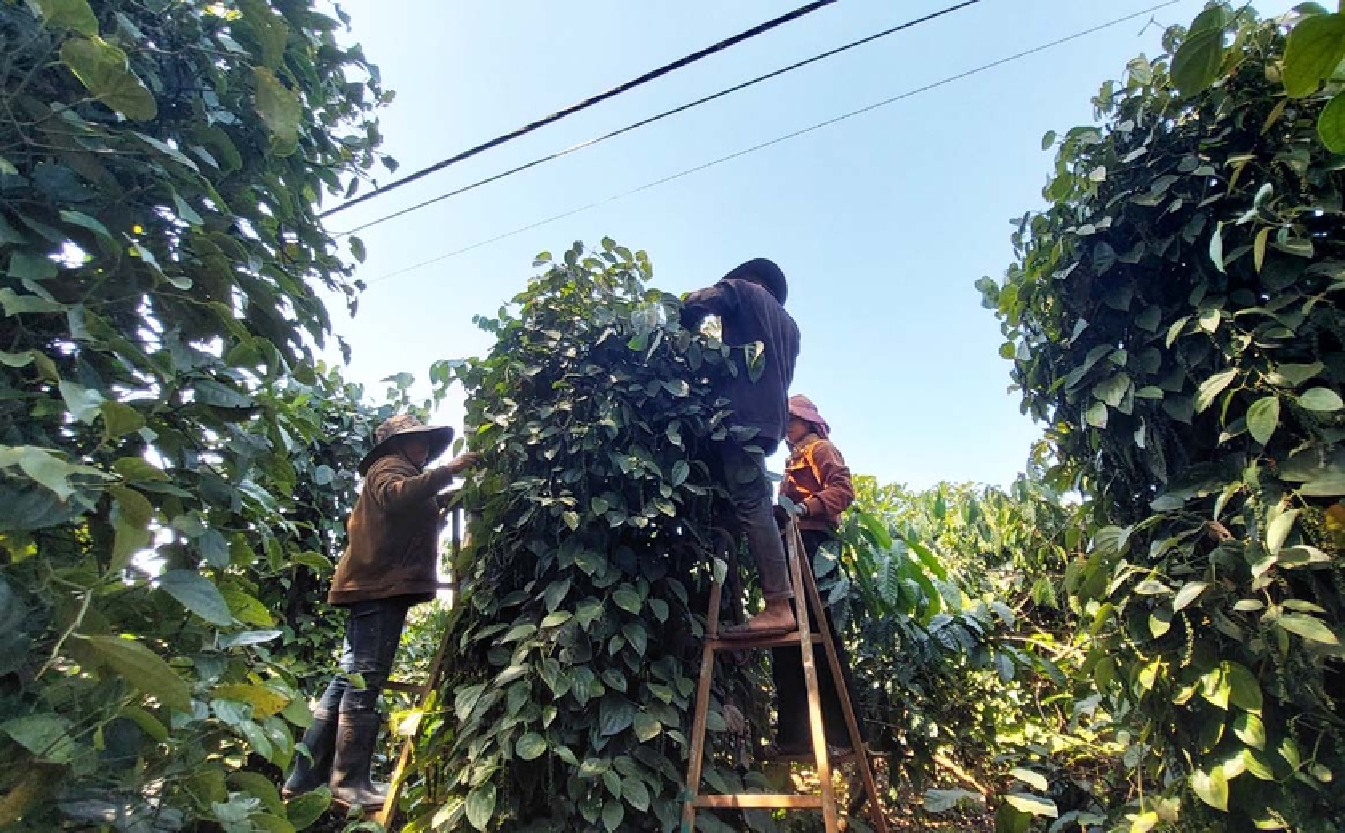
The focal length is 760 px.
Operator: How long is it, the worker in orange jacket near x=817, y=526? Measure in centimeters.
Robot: 156.6
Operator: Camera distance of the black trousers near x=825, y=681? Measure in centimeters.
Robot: 313.0
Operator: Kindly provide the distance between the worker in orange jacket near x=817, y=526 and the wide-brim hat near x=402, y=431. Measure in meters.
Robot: 1.918
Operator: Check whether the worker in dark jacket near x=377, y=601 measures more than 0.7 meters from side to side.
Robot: no
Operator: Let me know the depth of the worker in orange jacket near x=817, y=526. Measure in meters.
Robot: 3.429
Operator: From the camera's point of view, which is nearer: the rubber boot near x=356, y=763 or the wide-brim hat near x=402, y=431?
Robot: rubber boot
